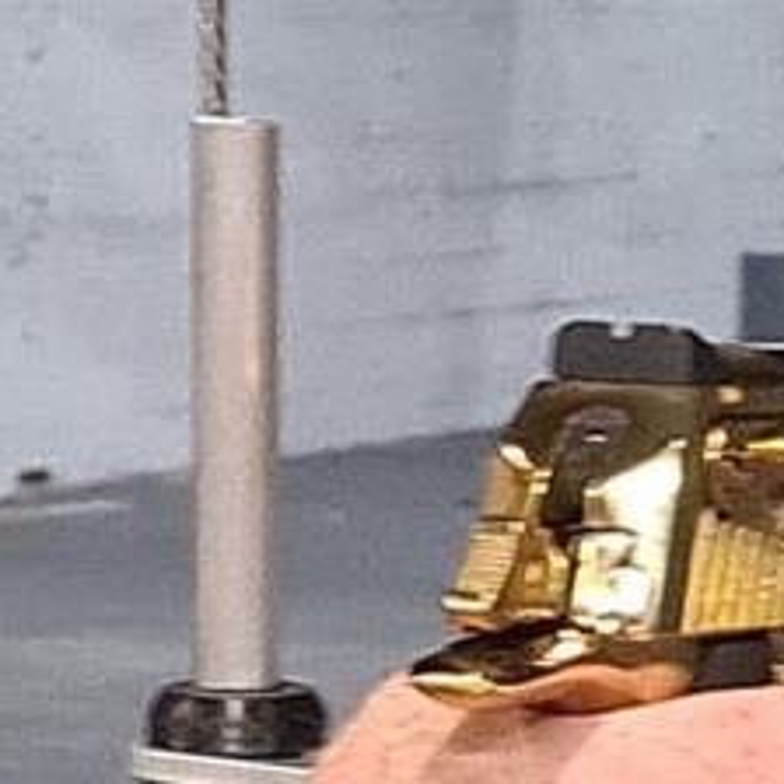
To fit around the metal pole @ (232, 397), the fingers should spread 0.03 m.
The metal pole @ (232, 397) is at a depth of 2.05 m.
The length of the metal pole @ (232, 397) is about 0.18 m.
